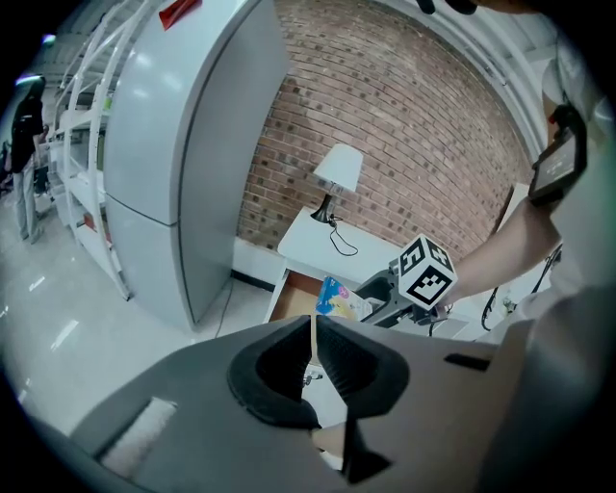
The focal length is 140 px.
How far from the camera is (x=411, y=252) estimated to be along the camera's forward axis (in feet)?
0.67

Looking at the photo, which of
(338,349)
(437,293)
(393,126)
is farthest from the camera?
(393,126)

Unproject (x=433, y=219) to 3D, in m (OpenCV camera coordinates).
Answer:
(0.931, -0.190, 0.904)

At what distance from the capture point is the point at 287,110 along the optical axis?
26.39 inches

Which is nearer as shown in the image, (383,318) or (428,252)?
(428,252)

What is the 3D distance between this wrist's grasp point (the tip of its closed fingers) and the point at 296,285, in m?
0.49

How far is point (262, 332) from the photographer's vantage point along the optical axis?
69 millimetres

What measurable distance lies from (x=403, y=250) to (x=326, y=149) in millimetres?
785

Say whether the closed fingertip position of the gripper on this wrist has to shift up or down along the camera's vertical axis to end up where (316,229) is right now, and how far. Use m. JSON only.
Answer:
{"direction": "up", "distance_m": 0.114}

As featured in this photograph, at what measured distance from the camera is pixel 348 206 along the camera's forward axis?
90.8 cm

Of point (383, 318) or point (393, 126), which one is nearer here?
point (383, 318)

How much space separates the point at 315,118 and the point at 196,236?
34.33 inches

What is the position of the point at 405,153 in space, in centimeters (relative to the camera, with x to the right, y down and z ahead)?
(60.1, -57.3, 73.8)

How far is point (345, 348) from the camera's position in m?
0.07

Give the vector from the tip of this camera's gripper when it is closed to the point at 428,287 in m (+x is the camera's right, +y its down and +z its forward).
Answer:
(0.155, 0.007, 0.055)

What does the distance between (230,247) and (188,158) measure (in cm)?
72.2

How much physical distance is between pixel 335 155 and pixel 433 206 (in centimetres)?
85.1

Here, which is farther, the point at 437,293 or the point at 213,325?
the point at 213,325

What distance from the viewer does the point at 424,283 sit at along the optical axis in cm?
16.5

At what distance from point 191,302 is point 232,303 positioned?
0.38 meters

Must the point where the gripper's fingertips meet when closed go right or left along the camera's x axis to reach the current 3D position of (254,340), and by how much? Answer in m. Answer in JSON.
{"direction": "left", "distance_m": 0.035}

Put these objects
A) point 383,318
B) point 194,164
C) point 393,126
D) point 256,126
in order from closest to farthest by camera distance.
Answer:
point 383,318 < point 194,164 < point 256,126 < point 393,126

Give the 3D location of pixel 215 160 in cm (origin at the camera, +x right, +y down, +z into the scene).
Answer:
(-35.7, -31.4, 44.5)

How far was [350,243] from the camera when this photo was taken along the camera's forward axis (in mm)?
626

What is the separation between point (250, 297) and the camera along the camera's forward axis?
1.06m

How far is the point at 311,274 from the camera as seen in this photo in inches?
18.10

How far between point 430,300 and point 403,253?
0.288 ft
